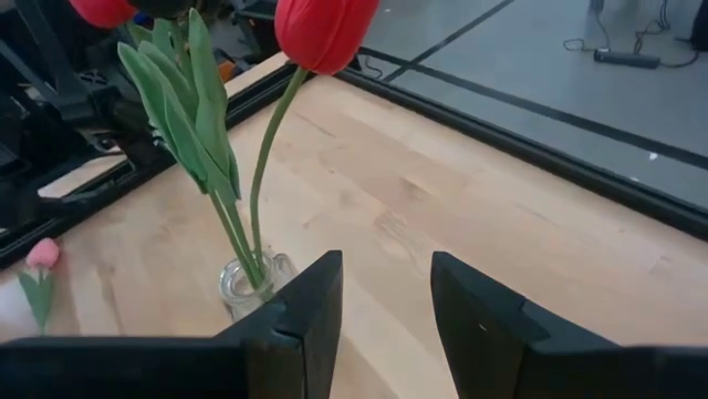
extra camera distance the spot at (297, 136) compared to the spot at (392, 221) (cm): 16.4
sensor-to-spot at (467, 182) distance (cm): 43.9
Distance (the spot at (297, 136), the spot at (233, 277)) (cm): 36.2
